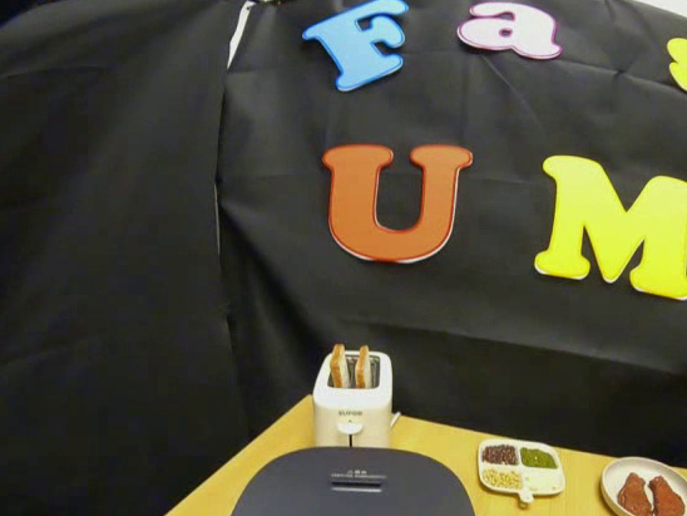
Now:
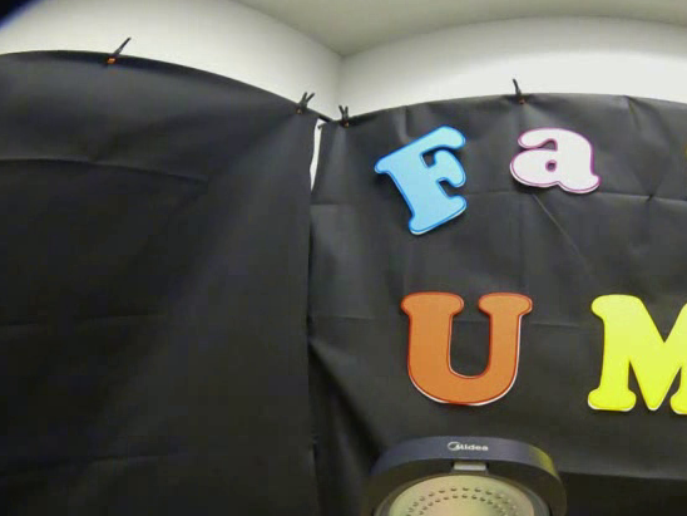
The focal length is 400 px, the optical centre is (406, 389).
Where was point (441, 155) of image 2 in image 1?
[380, 20]
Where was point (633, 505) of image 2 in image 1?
[581, 388]
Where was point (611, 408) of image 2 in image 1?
[560, 274]
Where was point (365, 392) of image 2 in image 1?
[281, 256]
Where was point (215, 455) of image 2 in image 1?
[120, 339]
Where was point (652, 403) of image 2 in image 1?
[609, 274]
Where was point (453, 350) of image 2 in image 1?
[380, 203]
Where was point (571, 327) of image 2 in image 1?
[517, 184]
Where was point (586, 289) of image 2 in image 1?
[537, 148]
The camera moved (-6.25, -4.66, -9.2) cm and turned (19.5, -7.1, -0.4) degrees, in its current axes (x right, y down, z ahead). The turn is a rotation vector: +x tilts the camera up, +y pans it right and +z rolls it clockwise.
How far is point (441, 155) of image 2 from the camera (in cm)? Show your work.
In image 1: (380, 20)
Lens distortion: too large to triangulate
Depth by eye ≈ 87.1 cm
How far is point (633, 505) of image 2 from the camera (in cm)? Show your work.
In image 1: (581, 388)
Lens distortion: too large to triangulate
Depth by eye ≈ 77.7 cm
